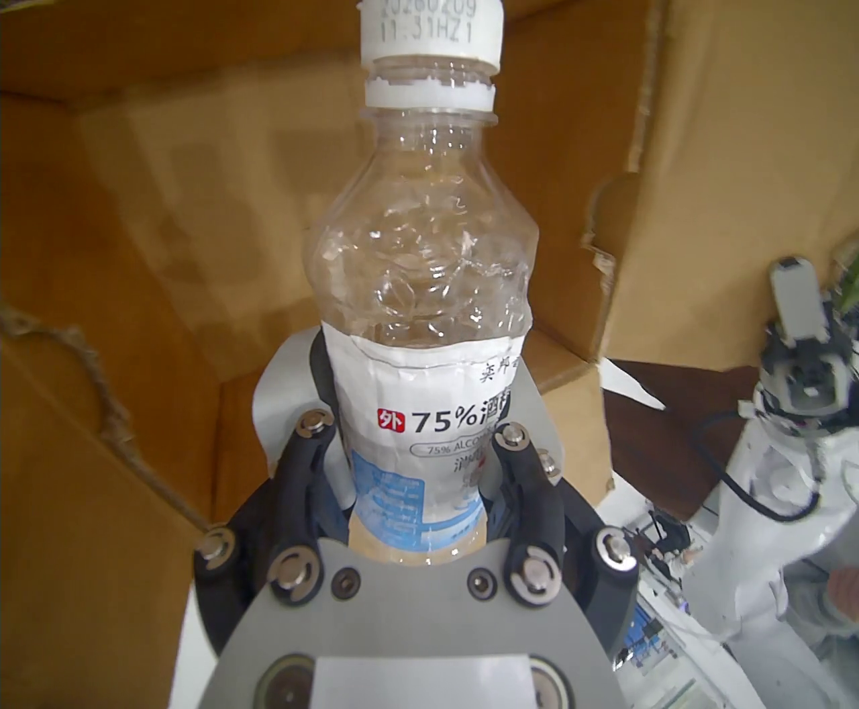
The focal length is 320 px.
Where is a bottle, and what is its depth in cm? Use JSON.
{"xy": [423, 322], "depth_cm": 7.7}
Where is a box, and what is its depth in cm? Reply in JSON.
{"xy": [134, 202], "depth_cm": 19.6}
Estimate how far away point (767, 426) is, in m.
0.269
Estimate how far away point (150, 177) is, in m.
0.194
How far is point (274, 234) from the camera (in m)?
0.246
